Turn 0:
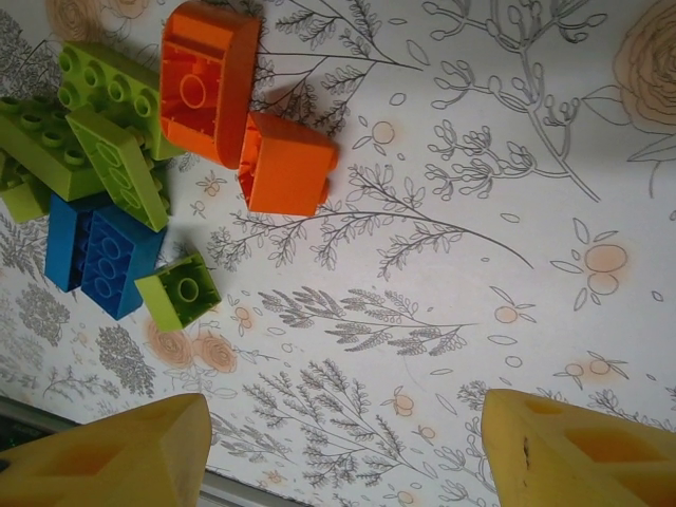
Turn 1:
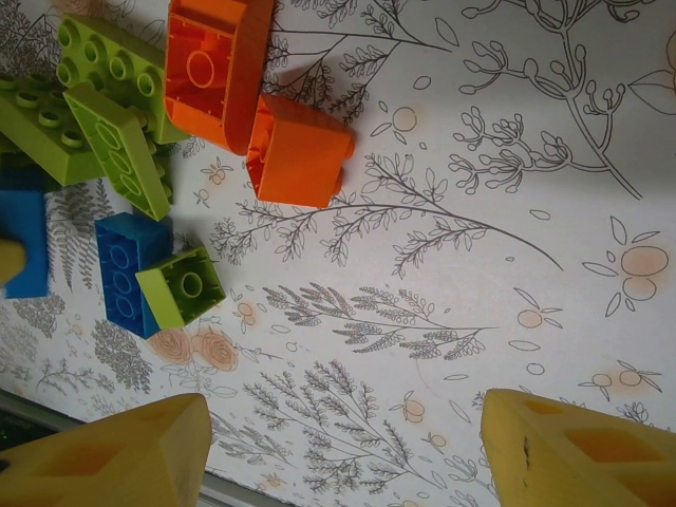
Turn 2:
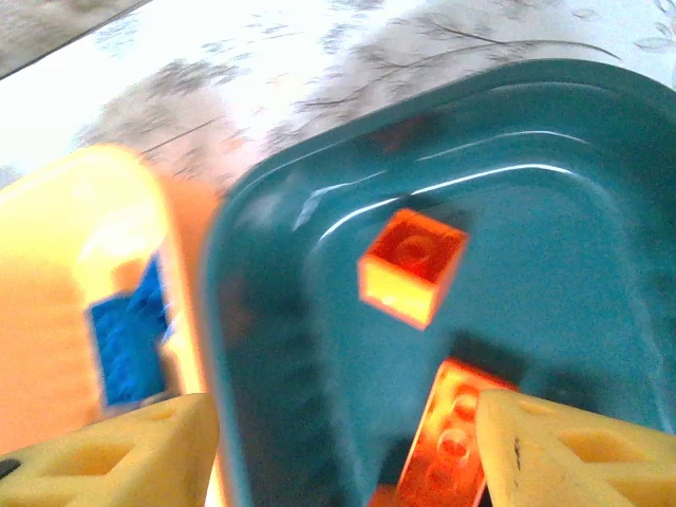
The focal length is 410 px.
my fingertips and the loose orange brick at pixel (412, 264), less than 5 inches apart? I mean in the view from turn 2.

Yep

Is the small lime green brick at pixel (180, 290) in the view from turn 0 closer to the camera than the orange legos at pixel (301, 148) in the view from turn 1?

Nope

